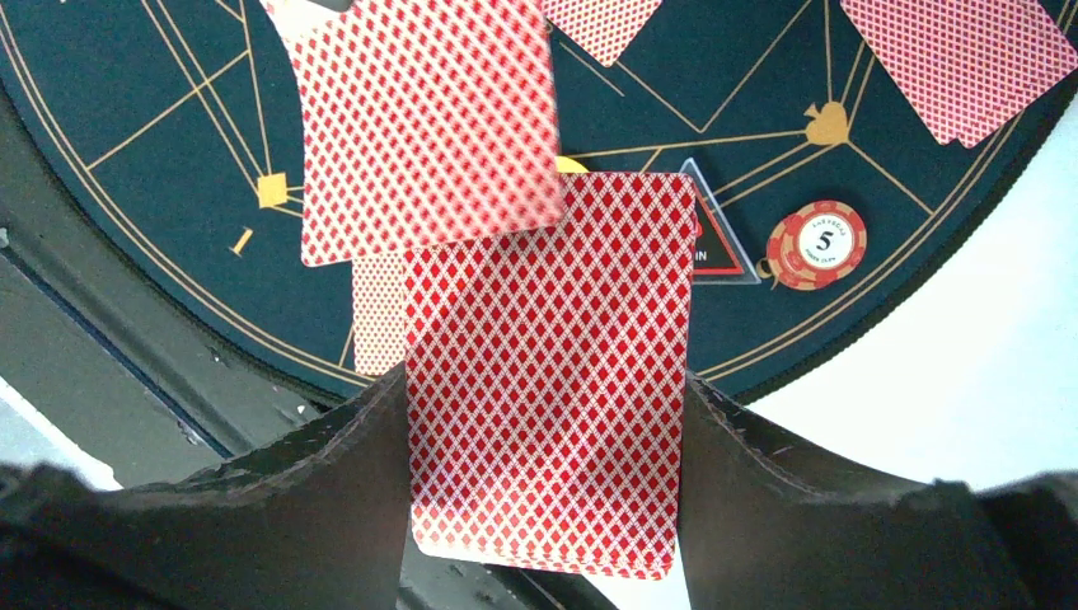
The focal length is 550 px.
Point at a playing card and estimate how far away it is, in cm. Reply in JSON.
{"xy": [600, 24], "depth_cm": 27.0}
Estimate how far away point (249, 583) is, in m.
0.062
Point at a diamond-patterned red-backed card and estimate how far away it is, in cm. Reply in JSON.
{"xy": [548, 308], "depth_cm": 11.7}
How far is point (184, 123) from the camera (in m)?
0.286
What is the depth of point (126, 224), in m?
0.294
